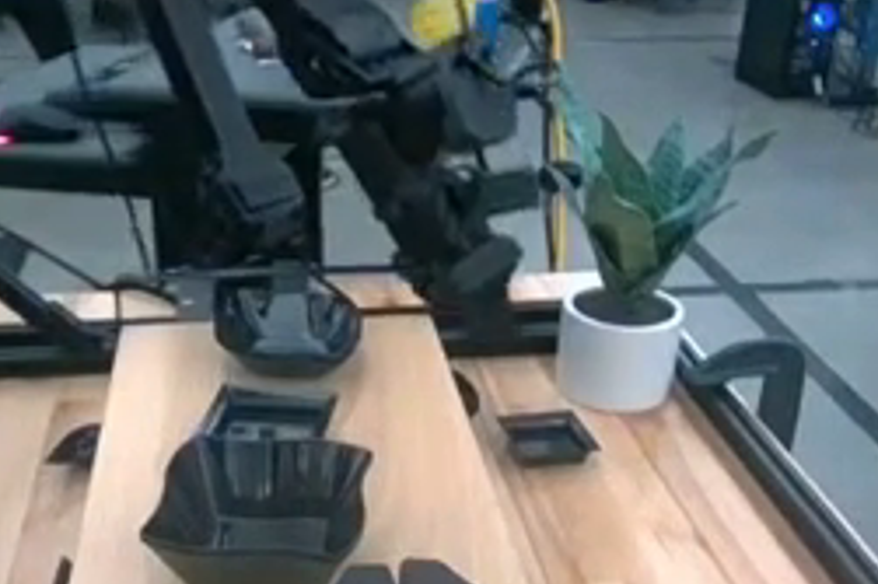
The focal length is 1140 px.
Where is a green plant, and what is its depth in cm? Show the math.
Pixel: (645, 204)
Opposite edges: (615, 318), (658, 138)
Apparent span = √((658 − 615)² + (318 − 138)²) = 185 px
Actual span ≈ 14.3 cm
Distance from the camera = focal length × actual span / apparent span = 1140 × 14.3 / 185 = 88.1 cm
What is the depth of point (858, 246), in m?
3.460
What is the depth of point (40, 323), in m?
0.973
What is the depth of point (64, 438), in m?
0.884
